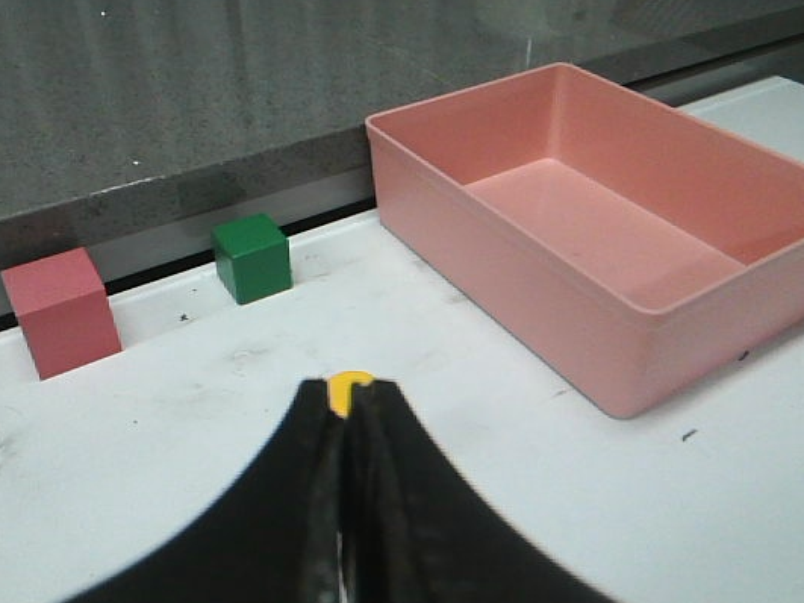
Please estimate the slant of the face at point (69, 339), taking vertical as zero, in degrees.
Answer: 1°.
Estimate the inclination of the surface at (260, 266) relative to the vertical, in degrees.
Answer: 1°.
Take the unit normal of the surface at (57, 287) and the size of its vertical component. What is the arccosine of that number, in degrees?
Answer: 1°.
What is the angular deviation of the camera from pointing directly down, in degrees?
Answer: 52°.
